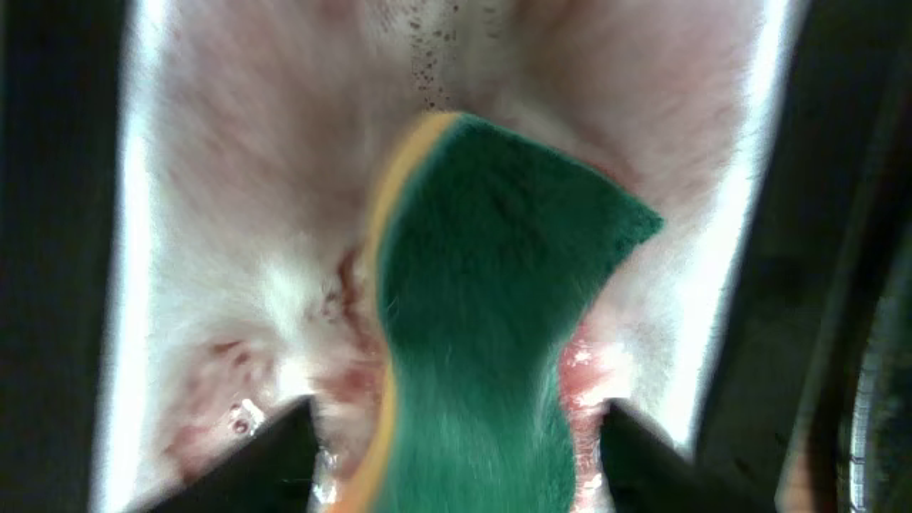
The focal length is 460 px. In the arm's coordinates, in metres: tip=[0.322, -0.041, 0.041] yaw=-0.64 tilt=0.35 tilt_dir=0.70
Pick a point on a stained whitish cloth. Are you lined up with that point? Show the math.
Stained whitish cloth: at (257, 214)
Spot straight below the gripper: (446, 360)
Gap right in the picture ≈ -0.050 m
Gap up in the picture ≈ 0.041 m
Picture right, in the arm's axes = (cos(yaw), sin(yaw)) = (cos(-0.64), sin(-0.64)) = (0.802, -0.597)
Picture up, in the arm's axes = (-sin(yaw), cos(yaw)) = (0.597, 0.802)
Move = gap right × picture right + gap up × picture up = -0.050 × (0.802, -0.597) + 0.041 × (0.597, 0.802) = (-0.016, 0.063) m
New position = tip + move = (0.322, -0.041) + (-0.016, 0.063) = (0.306, 0.022) m
Length of the move = √((-0.016)² + 0.063²) = 0.065 m
Lined up (within 0.02 m)? 0.065 ≥ 0.02, so no
